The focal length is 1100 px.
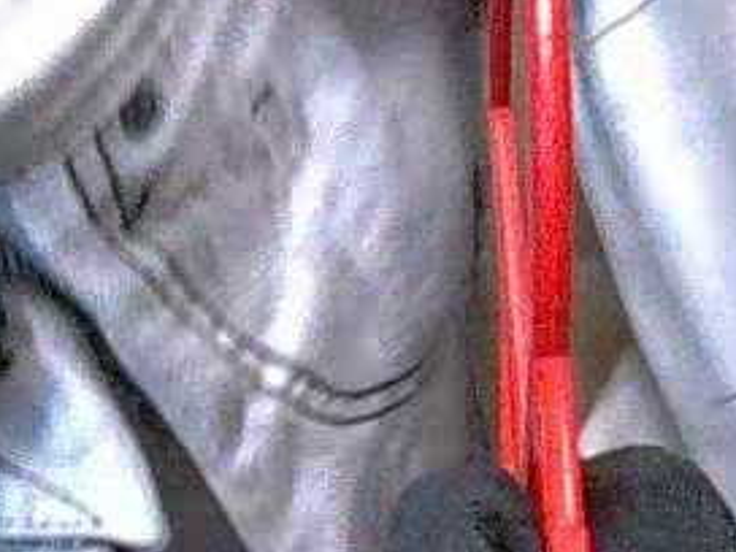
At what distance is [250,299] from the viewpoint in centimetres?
24.7

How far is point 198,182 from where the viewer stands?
23.0 cm

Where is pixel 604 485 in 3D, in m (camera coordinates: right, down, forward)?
(0.018, 0.016, 0.083)

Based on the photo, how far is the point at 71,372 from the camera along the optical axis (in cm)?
21.5

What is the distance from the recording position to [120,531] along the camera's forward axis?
0.219m

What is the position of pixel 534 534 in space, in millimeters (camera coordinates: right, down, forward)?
(11, 18, 74)

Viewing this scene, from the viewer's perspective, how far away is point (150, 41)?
206 millimetres

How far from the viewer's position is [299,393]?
0.849 ft

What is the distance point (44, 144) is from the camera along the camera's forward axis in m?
0.196

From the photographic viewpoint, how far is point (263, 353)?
25.0 centimetres

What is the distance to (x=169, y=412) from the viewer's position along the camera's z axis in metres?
0.235
